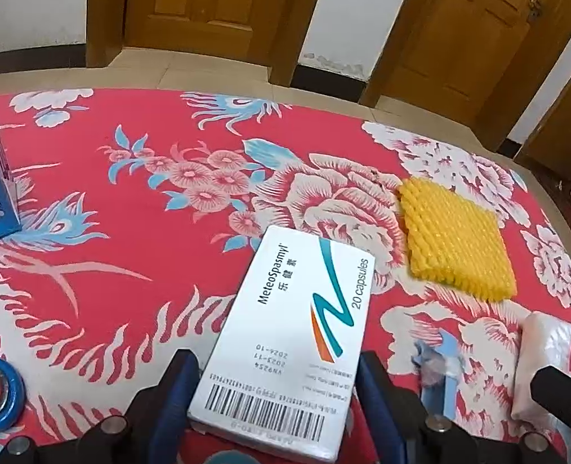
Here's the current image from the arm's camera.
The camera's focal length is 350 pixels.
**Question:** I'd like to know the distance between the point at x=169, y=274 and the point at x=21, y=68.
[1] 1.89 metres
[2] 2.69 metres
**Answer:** 1

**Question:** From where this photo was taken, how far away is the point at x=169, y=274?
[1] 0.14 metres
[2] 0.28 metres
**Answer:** 1

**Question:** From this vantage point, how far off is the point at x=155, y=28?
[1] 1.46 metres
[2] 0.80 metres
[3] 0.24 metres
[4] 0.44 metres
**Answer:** 1

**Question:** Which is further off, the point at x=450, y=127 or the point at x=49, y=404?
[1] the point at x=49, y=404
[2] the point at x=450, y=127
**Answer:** 2

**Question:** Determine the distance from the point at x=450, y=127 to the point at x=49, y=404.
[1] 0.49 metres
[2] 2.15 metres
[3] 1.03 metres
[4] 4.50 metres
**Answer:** 2

